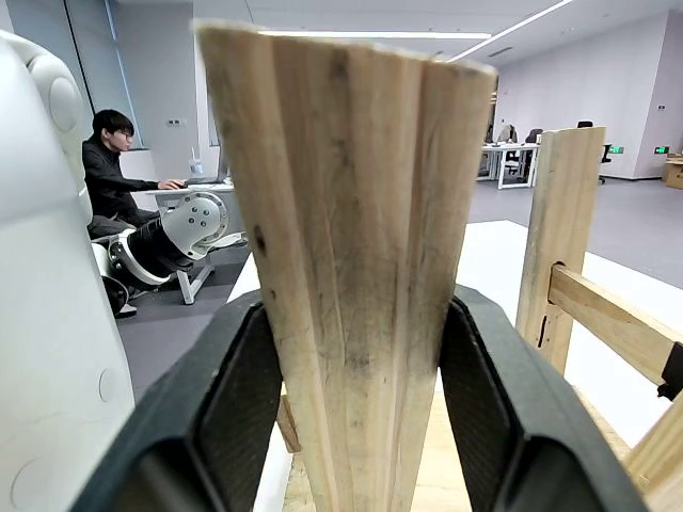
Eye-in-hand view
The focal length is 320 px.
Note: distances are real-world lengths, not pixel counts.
1. how far between point (47, 437) and point (194, 250)
21.0cm
2. Compute the depth of point (456, 134) in camera coordinates.
6.0cm
3. Length of the straight line joining point (353, 431) and point (456, 134)?
8.0cm
4. Is point (292, 300) nearer than 9.7cm to the camera or not? (Y/N)
Y
5. I want to know how far point (367, 381) is from the camera.
8.3cm
6. Tell me: point (353, 431) or point (194, 250), which is nearer the camera?
Point (353, 431)
7. the depth at point (219, 329)?
6.8cm
